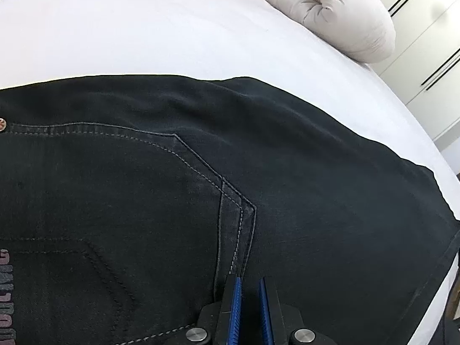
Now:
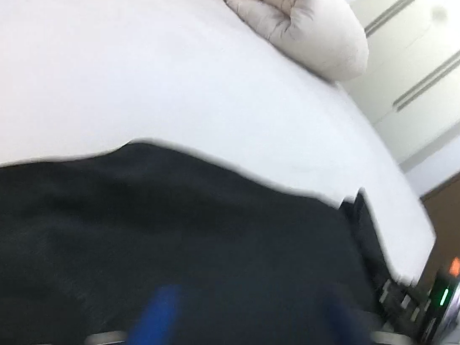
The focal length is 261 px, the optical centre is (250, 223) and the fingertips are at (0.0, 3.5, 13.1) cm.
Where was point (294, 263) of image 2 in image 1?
[378, 191]
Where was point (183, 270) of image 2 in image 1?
[303, 180]
